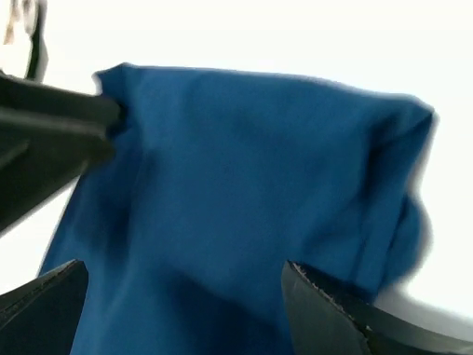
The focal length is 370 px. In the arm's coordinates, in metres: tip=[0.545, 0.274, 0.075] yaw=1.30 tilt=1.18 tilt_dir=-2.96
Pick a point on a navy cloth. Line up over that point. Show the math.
Navy cloth: pixel (243, 172)
Spot straight below the gripper: (231, 269)
Error right in the picture ≈ 0.007 m
Error up in the picture ≈ 0.045 m
Picture right, in the arm's axes = (cos(yaw), sin(yaw)) = (cos(1.30), sin(1.30)) = (0.267, 0.964)
Picture up, in the arm's axes = (-sin(yaw), cos(yaw)) = (-0.964, 0.267)
Move = error right × picture right + error up × picture up = 0.007 × (0.267, 0.964) + 0.045 × (-0.964, 0.267) = (-0.042, 0.019) m
New position = tip + move = (0.545, 0.274) + (-0.042, 0.019) = (0.503, 0.293) m
Distance to move = √((-0.042)² + 0.019²) = 0.046 m
Already lined up (within 0.02 m)? 0.046 ≥ 0.02, so no
